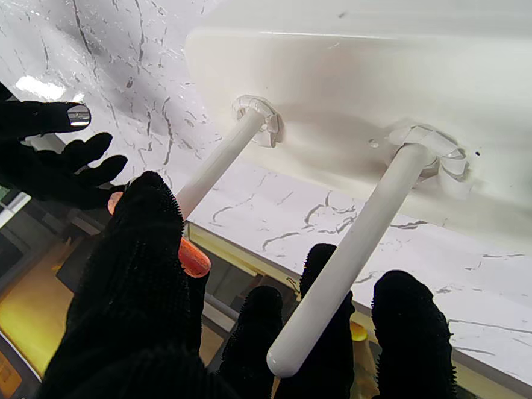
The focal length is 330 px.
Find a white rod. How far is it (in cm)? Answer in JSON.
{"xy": [304, 327], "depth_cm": 9.6}
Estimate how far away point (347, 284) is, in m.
0.101
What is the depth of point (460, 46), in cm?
8.2
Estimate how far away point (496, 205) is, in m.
0.112
